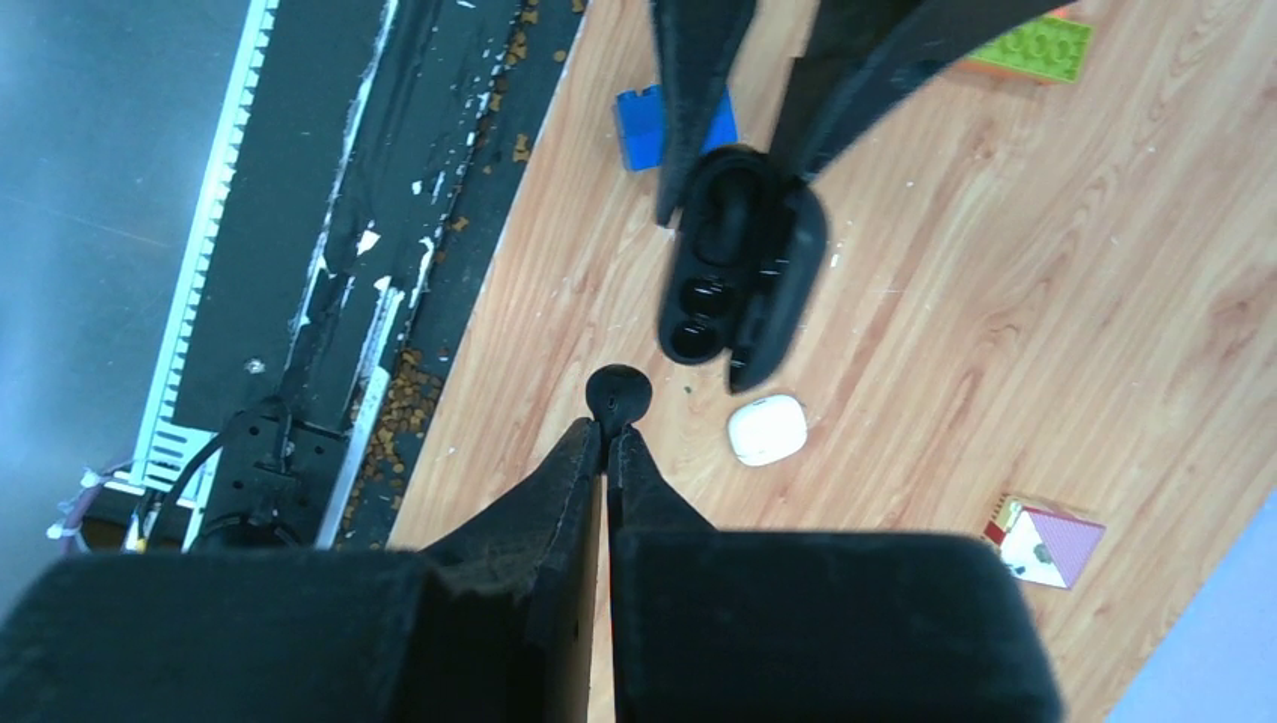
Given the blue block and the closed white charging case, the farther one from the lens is the closed white charging case.
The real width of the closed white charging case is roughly 5.7 cm.
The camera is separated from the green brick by 38.8 cm.
